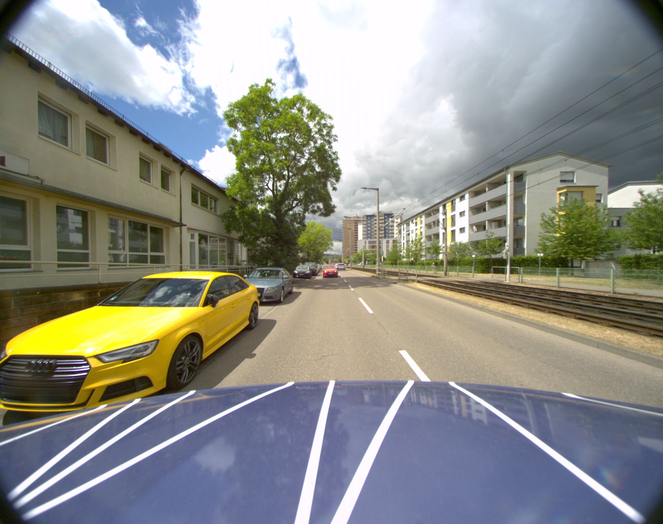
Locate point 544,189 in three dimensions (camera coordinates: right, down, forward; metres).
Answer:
(26.23, -9.31, 28.88)

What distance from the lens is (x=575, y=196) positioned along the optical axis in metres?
28.1

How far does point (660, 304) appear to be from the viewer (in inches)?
344

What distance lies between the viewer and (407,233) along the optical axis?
223 ft

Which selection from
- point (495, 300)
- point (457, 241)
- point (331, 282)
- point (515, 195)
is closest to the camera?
point (495, 300)

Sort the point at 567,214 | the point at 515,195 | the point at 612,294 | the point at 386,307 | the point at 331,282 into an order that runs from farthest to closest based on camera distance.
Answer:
1. the point at 515,195
2. the point at 567,214
3. the point at 331,282
4. the point at 612,294
5. the point at 386,307

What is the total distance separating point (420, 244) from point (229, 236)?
3979 cm

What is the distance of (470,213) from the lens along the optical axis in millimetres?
37387

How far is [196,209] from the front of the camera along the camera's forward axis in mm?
14397

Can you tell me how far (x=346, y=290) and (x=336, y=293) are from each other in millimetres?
1201

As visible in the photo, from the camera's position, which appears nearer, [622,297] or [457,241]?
[622,297]

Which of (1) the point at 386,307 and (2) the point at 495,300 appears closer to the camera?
(1) the point at 386,307

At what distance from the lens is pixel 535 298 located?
1077 centimetres

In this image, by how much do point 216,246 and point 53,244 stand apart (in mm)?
10310

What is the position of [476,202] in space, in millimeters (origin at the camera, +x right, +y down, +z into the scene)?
(22093, -9595, 35888)

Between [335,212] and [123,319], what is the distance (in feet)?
62.6

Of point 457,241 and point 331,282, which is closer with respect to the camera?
point 331,282

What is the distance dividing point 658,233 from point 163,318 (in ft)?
72.4

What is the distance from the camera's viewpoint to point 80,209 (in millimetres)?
7559

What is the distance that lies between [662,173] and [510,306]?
13.0 m

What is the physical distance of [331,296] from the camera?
37.7ft

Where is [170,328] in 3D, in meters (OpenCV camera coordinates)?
(-2.11, 0.83, 3.02)

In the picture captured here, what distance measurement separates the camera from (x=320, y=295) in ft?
40.0
